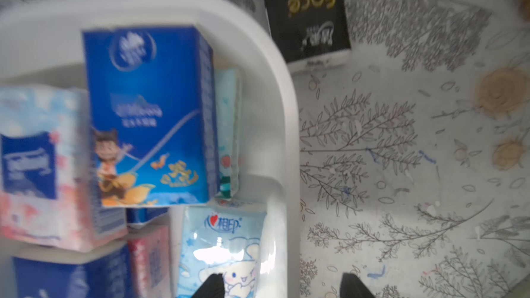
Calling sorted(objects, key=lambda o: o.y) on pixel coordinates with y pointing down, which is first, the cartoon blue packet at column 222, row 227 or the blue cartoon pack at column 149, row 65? The blue cartoon pack.
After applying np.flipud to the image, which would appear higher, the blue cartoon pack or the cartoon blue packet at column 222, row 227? The cartoon blue packet.
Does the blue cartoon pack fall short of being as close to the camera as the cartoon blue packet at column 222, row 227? No.
